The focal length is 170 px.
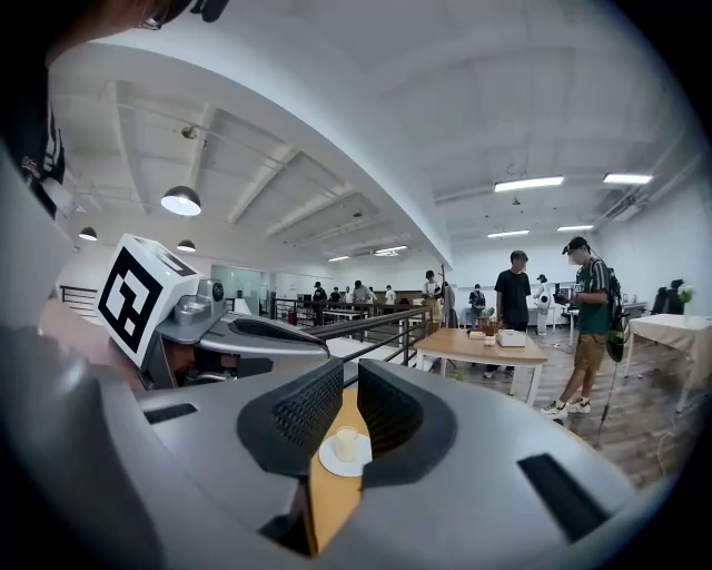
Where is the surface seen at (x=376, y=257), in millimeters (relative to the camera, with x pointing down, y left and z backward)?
(-871, -847, -6387)

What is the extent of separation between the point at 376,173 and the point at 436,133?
173.4cm

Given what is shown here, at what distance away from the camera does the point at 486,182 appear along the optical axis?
2.807 meters

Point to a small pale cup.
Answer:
(346, 442)

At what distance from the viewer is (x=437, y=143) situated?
215.0 cm

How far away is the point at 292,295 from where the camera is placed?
5842mm

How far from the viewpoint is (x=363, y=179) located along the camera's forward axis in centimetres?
136.3

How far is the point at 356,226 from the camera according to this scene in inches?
201.91

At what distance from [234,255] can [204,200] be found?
2.046 m

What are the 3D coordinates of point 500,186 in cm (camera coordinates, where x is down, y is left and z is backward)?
(-146.0, -226.1, -193.3)

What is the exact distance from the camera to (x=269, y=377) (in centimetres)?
7.1

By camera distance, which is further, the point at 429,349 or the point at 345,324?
the point at 429,349

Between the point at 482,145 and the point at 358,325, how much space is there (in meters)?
3.438

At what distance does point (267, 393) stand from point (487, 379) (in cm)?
291.6

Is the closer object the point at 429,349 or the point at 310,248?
the point at 429,349

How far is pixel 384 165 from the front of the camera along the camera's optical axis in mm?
1630

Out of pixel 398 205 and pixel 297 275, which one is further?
pixel 297 275

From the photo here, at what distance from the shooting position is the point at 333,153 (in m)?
1.067
